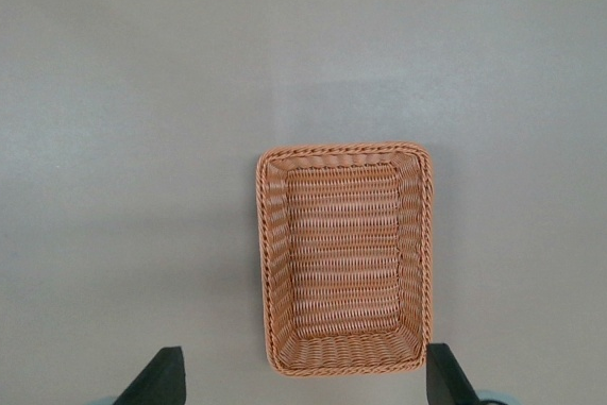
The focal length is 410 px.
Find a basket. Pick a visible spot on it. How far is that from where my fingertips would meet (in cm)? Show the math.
Where the fingertips would meet: pixel (306, 352), depth ~ 16.4 cm
Basket: pixel (346, 208), depth ~ 63.6 cm
Forward = object depth - fingertip depth = 63.6 - 16.4 = 47.2 cm
Right of the fingertips ~ 3.1 cm
Down from the fingertips ~ -5.0 cm
Total distance = sqrt(forward**2 + right**2 + down**2) = sqrt(47.2**2 + 3.1**2 + (-5.0)**2) = 47.6 cm
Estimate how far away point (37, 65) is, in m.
0.606
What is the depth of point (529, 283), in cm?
65.6
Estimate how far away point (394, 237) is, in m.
0.643
